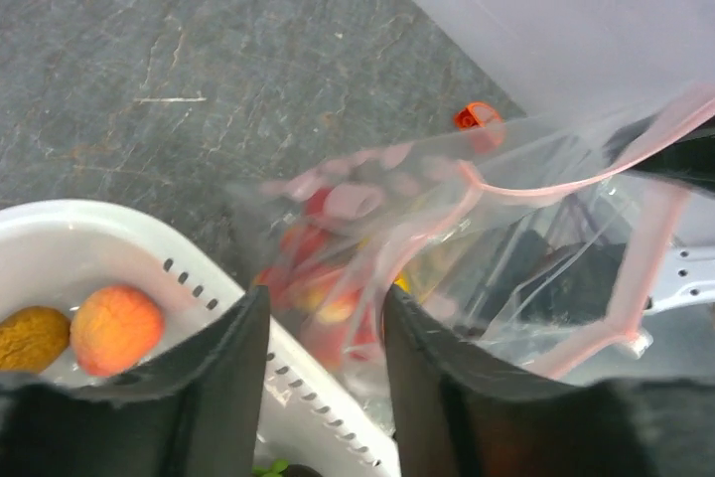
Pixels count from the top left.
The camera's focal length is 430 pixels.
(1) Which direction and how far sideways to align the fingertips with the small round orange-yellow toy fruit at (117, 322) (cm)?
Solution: Left by 15.0 centimeters.
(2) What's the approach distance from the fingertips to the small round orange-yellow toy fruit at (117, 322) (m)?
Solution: 0.069 meters.
